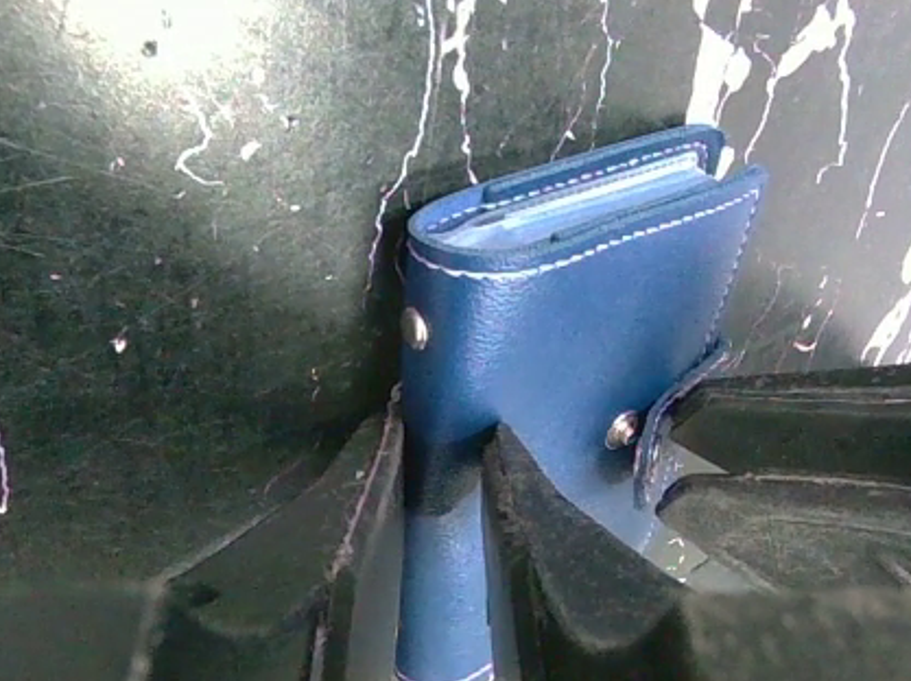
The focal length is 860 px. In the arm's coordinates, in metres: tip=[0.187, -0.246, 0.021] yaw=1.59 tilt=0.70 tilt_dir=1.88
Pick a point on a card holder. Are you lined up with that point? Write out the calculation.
Card holder: pixel (566, 284)
Going straight down, the gripper lands at: (416, 414)
Gap right in the image ≈ 0.016 m
Gap up in the image ≈ 0.033 m
Image right, in the arm's axes = (cos(yaw), sin(yaw)) = (cos(1.59), sin(1.59)) = (-0.019, 1.000)
Image up, in the arm's axes = (-sin(yaw), cos(yaw)) = (-1.000, -0.019)
Move = gap right × image right + gap up × image up = 0.016 × (-0.019, 1.000) + 0.033 × (-1.000, -0.019) = (-0.033, 0.015) m
New position = tip + move = (0.187, -0.246) + (-0.033, 0.015) = (0.154, -0.231) m
Distance to move = √((-0.033)² + 0.015²) = 0.036 m
Lined up (within 0.02 m)? 0.036 ≥ 0.02, so no
